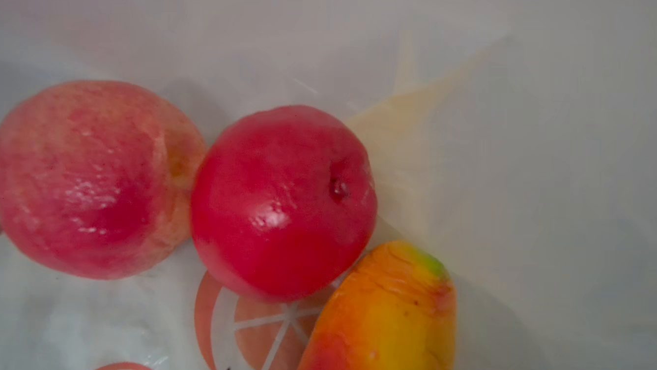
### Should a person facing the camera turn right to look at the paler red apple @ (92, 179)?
Yes.

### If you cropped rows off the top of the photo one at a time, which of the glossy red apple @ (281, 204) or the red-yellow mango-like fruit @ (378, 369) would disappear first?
The glossy red apple.

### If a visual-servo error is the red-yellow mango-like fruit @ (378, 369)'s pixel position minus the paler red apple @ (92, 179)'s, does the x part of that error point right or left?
Right.

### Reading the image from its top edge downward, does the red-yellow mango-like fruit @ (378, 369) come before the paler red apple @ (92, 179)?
No.

